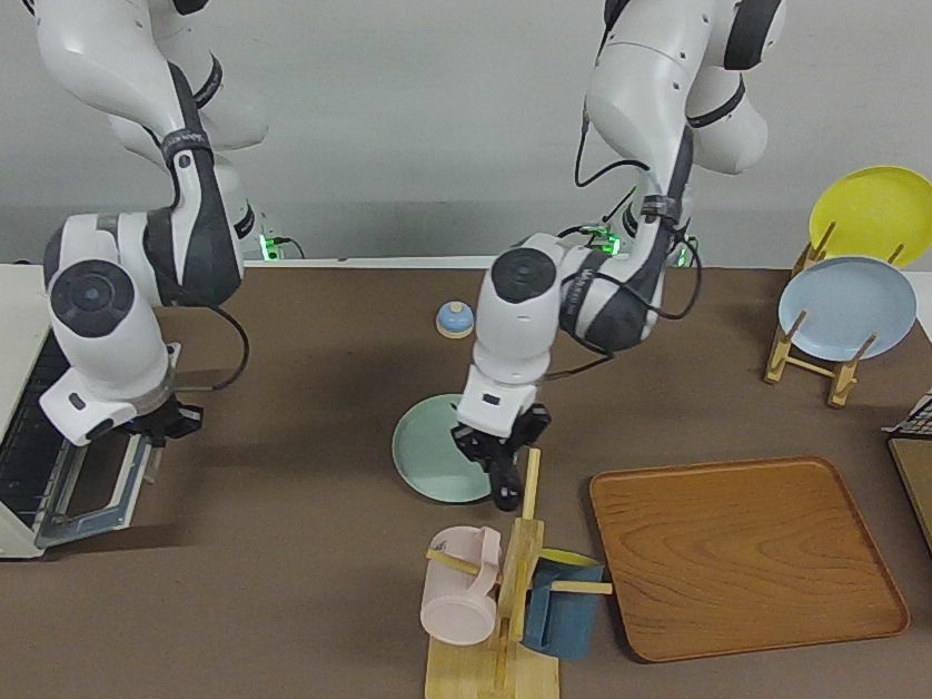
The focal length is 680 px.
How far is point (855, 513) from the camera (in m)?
0.97
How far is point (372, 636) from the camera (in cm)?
86.3
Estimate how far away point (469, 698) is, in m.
0.81
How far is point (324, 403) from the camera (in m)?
1.07
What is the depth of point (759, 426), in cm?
105.3
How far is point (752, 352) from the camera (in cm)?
114.1
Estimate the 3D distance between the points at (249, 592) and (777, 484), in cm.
75.8
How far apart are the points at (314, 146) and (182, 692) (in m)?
1.34
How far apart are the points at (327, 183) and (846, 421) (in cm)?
134.6
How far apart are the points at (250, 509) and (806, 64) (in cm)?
161.0
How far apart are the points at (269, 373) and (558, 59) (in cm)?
102.9
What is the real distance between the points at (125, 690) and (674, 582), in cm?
70.1
